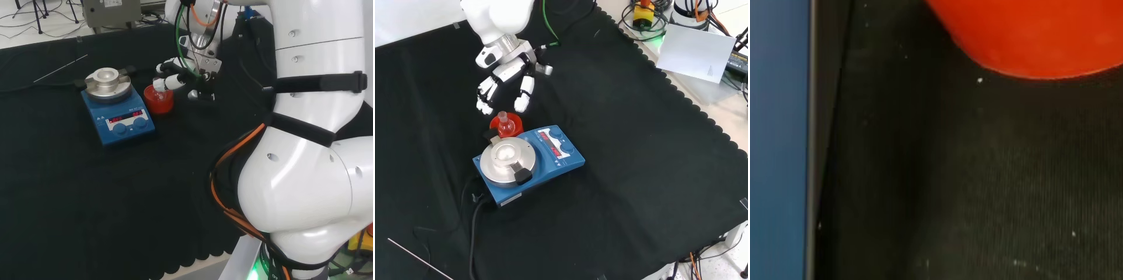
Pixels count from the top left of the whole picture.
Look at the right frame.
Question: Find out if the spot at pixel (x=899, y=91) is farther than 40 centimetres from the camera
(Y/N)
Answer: N

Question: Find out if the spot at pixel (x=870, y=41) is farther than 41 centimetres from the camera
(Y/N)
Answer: N

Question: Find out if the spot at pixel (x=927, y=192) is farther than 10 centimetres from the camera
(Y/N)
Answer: Y

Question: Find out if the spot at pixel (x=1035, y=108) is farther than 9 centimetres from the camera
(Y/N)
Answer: Y

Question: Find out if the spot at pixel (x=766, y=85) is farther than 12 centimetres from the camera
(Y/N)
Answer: Y

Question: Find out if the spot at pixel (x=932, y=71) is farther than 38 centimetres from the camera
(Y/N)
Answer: N

